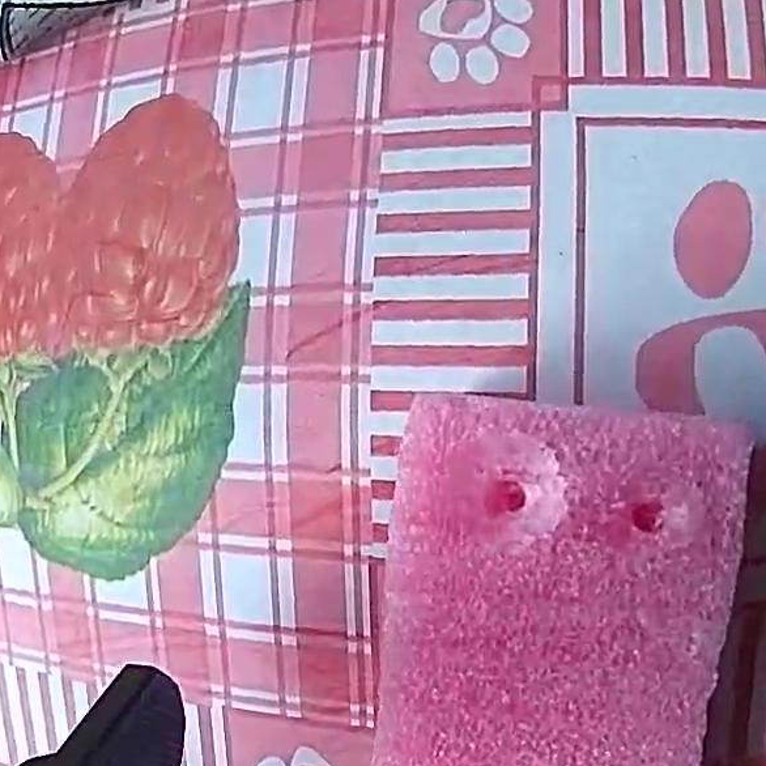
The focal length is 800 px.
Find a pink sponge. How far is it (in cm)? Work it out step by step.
Position in the image: (564, 558)
Opposite edges: (380, 635), (715, 669)
Size in pixels = sqrt((715 - 380)**2 + (669 - 635)**2) = 337 px
Real size ~ 4.1 cm
Depth = focal length * real size / size in pixels = 800 * 4.1 / 337 = 9.7 cm
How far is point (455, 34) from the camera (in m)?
0.108
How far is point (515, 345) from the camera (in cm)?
10.9
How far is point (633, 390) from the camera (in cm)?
10.7
